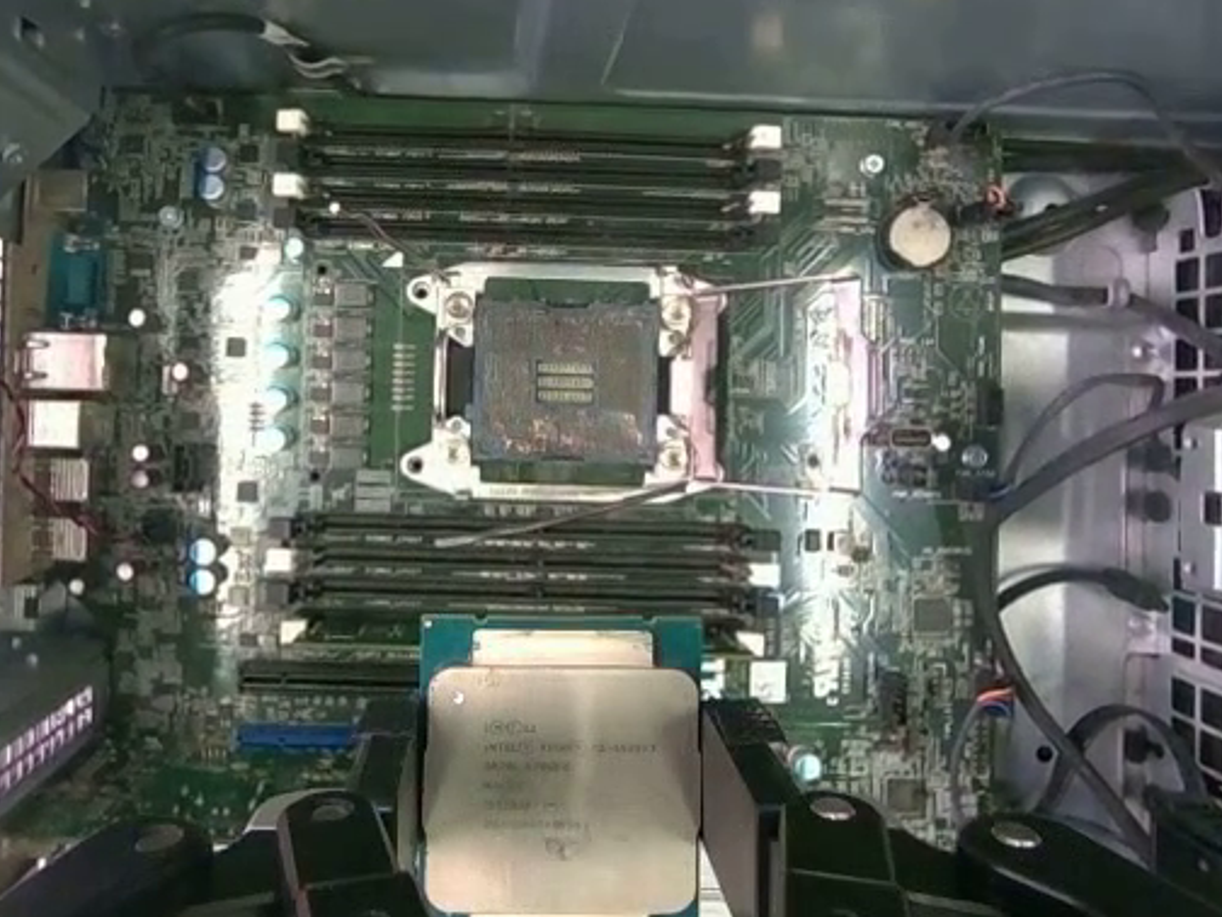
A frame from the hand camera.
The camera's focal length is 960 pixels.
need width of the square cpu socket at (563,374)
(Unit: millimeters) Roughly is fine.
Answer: 58 mm.
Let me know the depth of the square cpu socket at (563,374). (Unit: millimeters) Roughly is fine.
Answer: 309 mm.
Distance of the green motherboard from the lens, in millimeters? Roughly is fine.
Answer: 310 mm.
